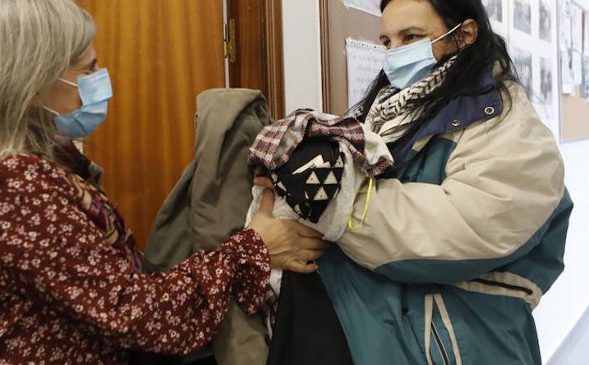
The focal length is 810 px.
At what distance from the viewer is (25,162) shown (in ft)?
3.87

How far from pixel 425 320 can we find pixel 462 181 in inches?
9.3

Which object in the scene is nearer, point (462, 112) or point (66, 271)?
point (66, 271)

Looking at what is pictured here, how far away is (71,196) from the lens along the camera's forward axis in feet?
3.96

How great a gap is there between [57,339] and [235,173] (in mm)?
385

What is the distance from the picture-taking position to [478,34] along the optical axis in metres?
1.52

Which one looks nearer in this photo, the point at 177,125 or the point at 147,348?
the point at 147,348

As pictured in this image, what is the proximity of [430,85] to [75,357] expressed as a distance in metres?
0.76

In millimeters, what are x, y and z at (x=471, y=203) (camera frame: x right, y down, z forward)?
(273, 32, 1257)

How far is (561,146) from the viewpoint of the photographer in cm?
485

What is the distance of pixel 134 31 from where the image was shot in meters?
2.00

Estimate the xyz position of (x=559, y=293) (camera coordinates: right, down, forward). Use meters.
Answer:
(1.57, 0.66, 4.84)

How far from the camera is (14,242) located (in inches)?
44.9

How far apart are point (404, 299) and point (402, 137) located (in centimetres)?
28

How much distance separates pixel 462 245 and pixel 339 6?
4.32 feet

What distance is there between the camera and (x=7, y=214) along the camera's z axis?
1151 mm

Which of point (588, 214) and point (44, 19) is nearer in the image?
point (44, 19)

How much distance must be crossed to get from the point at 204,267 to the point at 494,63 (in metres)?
0.64

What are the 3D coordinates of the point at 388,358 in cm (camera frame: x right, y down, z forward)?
(15, 28, 131)

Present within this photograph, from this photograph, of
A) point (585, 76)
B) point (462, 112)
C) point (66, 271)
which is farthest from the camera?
point (585, 76)

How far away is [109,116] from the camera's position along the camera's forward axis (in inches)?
80.1

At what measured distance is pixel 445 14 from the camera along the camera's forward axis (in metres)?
1.53

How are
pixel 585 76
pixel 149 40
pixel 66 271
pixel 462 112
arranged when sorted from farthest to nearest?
pixel 585 76, pixel 149 40, pixel 462 112, pixel 66 271
